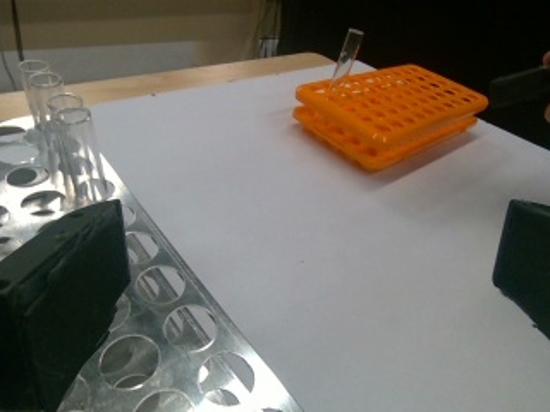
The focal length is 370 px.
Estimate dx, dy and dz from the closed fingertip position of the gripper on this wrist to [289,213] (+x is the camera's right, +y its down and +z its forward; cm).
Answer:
(0.3, 0.0, 19.7)

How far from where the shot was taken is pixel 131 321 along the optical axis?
13.6 centimetres

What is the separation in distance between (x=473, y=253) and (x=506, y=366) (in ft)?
0.334

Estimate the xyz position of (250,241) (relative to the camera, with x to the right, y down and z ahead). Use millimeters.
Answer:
(-19, 26, 277)

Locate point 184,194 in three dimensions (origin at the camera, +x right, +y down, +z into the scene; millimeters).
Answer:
(-74, -9, 304)

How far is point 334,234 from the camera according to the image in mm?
300

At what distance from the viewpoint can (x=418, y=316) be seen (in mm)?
251

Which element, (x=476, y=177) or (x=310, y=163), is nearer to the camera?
(x=310, y=163)

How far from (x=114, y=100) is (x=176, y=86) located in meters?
0.091

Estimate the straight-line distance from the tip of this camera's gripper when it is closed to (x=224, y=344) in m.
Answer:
0.057

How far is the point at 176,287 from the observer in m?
0.151

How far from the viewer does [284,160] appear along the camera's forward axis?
0.371 metres

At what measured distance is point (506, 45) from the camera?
0.928 metres

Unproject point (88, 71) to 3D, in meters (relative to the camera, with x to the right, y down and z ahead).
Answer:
(-0.937, -0.678, 1.843)

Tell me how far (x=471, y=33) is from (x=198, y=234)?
3.399ft

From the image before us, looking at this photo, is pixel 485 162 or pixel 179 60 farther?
pixel 179 60

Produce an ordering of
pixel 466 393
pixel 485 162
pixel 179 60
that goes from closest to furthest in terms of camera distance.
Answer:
pixel 466 393, pixel 485 162, pixel 179 60

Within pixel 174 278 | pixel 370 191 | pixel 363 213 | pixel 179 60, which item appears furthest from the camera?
pixel 179 60

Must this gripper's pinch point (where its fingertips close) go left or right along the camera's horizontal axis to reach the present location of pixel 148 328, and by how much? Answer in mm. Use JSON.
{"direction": "left", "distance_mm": 55}

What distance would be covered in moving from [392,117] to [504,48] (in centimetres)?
77.6

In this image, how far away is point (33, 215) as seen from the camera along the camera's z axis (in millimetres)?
165

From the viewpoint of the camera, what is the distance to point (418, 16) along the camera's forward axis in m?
1.096

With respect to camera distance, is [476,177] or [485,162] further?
[485,162]

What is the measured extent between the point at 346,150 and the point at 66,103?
26.8cm

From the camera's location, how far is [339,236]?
0.982ft

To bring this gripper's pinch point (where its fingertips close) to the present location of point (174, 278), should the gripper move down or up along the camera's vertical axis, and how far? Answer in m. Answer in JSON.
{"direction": "down", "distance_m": 0.024}

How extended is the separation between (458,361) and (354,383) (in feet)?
0.236
